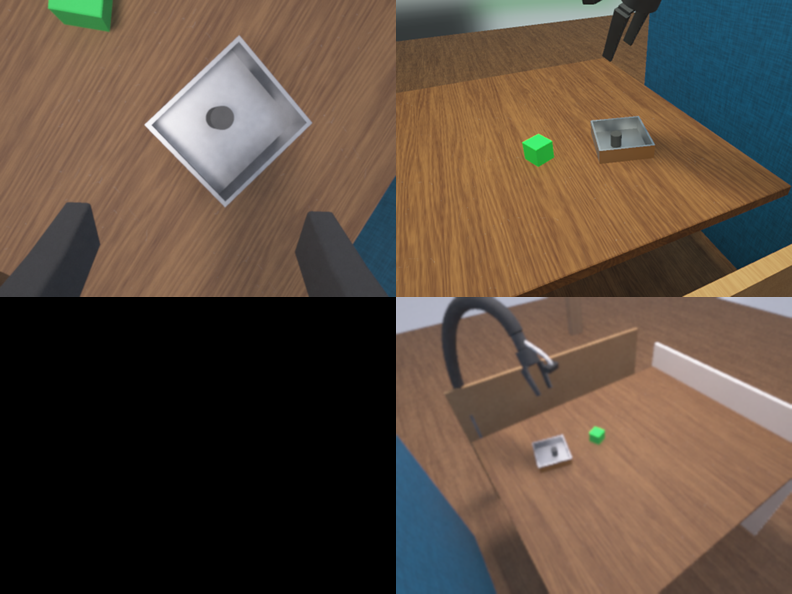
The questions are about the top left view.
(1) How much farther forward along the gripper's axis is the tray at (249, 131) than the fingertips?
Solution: 27.6 cm
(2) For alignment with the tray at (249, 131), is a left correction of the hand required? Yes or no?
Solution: No
